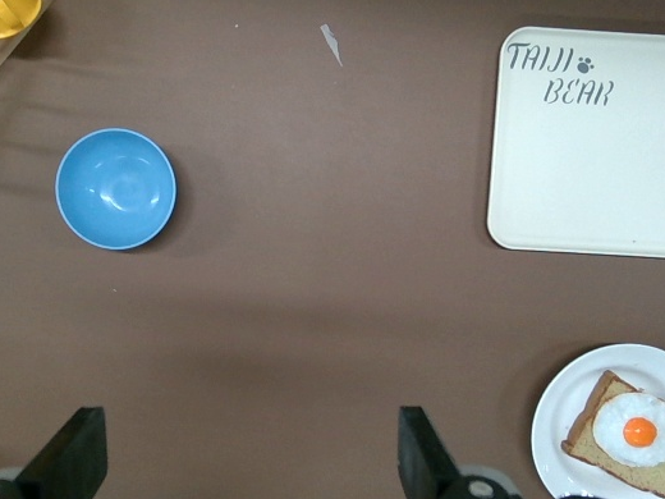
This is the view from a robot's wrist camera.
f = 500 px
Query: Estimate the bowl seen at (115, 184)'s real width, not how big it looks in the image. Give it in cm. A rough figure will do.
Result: around 13 cm
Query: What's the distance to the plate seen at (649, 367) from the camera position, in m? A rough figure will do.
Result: around 0.59 m
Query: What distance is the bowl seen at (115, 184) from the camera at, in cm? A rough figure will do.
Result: around 59 cm
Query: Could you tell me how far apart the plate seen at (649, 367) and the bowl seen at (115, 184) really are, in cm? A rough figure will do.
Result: around 67 cm
